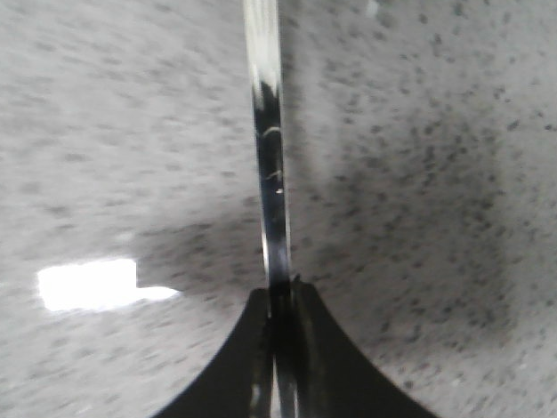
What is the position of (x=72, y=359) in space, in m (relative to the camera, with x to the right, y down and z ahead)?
(-0.065, 0.048, 0.141)

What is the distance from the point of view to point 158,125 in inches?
5.03

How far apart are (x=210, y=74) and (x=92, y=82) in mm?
34

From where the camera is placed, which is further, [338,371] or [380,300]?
[380,300]

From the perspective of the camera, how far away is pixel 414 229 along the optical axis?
0.13 metres

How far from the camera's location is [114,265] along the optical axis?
5.31 inches

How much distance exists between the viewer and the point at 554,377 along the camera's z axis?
0.14m

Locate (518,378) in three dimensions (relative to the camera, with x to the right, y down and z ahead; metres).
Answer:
(0.075, 0.053, 0.140)

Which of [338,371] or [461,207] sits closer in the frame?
[338,371]

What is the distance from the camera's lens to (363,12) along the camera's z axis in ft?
0.40

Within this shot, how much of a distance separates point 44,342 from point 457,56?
151mm

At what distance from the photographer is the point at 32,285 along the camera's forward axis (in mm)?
136

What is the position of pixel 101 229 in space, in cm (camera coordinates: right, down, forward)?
(-5.3, 0.6, 13.3)

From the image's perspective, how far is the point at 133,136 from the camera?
128 mm

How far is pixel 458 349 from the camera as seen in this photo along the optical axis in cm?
13.9

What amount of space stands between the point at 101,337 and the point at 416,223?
10.4cm

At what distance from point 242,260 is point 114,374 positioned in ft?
0.18

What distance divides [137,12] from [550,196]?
0.426 feet

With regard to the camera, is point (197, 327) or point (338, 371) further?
point (197, 327)

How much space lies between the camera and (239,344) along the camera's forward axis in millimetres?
85

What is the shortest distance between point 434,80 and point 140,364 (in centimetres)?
12.4
